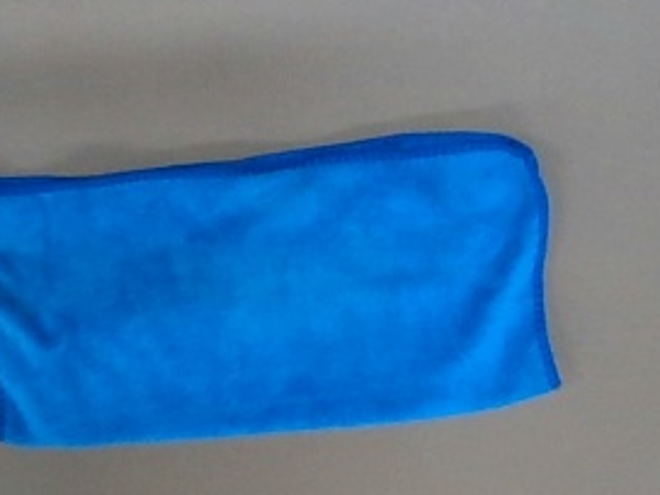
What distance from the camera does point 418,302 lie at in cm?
48.7

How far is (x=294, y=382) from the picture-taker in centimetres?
50.2

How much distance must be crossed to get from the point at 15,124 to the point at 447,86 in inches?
8.48

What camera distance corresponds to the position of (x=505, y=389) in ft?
1.634

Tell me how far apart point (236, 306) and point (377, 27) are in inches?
6.28

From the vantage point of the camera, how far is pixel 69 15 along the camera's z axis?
449 millimetres

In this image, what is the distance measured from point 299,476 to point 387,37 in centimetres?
24.2

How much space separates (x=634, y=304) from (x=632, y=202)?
0.055m

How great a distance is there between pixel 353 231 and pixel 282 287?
0.154ft

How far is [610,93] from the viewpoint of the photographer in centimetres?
45.7

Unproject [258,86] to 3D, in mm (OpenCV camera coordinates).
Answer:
(-35, -79, 458)

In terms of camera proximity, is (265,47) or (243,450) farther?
(243,450)

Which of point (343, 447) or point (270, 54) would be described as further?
point (343, 447)

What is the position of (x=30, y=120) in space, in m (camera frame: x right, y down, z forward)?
(-0.150, -0.064, 0.464)

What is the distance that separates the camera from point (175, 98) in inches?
18.13

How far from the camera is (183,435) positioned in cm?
51.2

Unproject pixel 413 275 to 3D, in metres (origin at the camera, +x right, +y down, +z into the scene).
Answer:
(0.042, 0.014, 0.483)

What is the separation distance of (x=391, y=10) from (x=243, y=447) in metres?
0.245

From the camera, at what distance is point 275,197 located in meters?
0.471

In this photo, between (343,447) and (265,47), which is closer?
(265,47)

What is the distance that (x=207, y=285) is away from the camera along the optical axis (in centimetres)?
48.7
